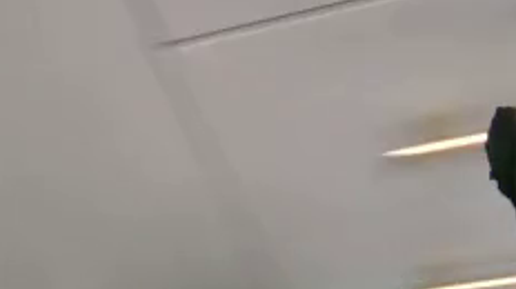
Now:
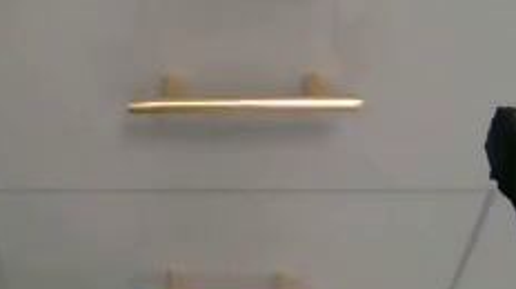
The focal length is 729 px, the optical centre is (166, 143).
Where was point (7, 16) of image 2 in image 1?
[288, 142]
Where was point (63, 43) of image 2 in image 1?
[341, 151]
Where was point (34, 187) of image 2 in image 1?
[316, 260]
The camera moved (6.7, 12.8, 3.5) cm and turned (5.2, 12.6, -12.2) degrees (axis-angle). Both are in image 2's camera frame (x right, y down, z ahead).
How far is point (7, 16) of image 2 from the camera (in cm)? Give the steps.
Same point in image 1: (288, 142)
Lens distortion: small
Corrected for the turn = (288, 142) rotated by (-5.2, -12.6, 12.2) degrees = (118, 216)
Disparity in y = 216 − 16 = 200 px
Pixels from centre = 216 − 143 = 73 px
Depth = (focal length × move down − pixels from centre × move ahead) / disparity = (729 × 12.8 − 73 × 3.5) / 200 = (9331.2 − 255.5) / 200 = 9075.7 / 200 = 45.4 cm
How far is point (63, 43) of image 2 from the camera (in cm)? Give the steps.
Same point in image 1: (341, 151)
Lens distortion: small
Corrected for the turn = (341, 151) rotated by (-5.2, -12.6, 12.2) degrees = (167, 235)
Disparity in y = 235 − 43 = 192 px
Pixels from centre = 235 − 143 = 92 px
Depth = (focal length × move down − pixels from centre × move ahead) / disparity = (729 × 12.8 − 92 × 3.5) / 192 = (9331.2 − 322) / 192 = 9009.2 / 192 = 46.9 cm
